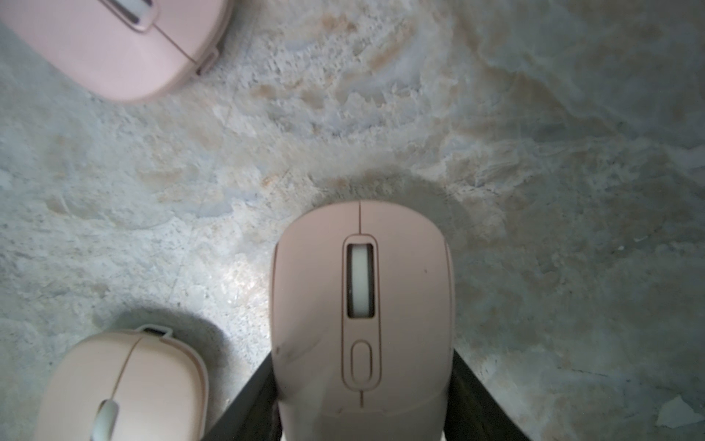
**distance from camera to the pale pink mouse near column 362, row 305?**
7.6cm

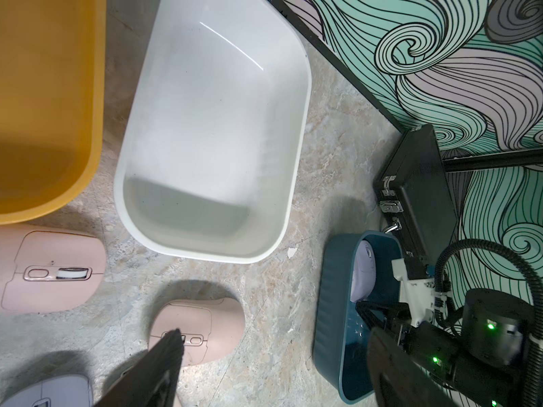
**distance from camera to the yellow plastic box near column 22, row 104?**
17.6cm

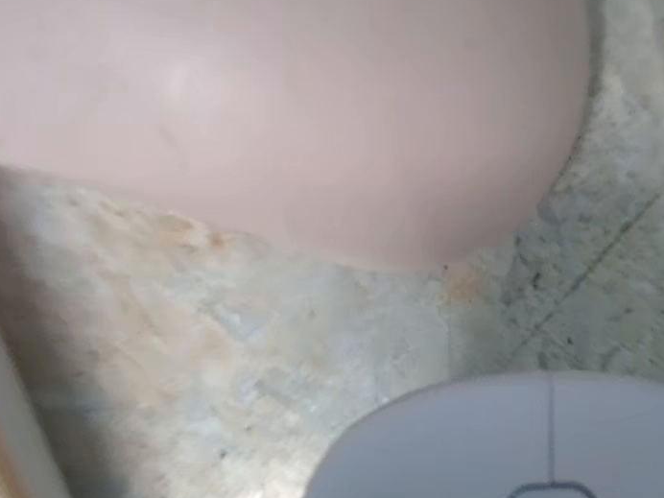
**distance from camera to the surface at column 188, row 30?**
8.2cm

